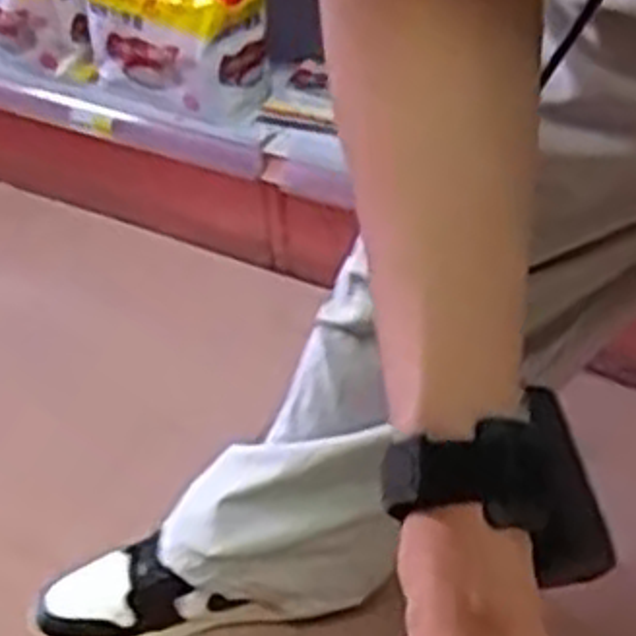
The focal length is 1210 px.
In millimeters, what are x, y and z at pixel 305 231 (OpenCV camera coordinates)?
(-14, -91, 1315)

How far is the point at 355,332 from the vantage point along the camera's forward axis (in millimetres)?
844

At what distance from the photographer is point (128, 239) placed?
57.59 inches

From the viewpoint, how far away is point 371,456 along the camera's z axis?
2.775 ft

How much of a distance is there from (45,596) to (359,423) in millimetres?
324

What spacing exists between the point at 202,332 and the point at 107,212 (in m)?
0.182

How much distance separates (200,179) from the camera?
1.448 meters

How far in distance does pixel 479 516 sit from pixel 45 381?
43.63 inches

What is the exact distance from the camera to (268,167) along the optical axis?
49.42 inches

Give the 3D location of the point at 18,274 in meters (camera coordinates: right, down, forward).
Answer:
(-0.365, -0.051, 1.489)

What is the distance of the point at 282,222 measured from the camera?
1322mm

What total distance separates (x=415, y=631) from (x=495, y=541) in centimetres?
4.1

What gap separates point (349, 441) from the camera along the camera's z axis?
85.3 cm

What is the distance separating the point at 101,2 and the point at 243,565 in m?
0.663

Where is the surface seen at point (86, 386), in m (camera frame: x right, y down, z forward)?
(-0.267, 0.080, 1.395)

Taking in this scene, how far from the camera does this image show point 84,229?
148.7cm

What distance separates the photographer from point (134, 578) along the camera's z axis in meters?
0.969
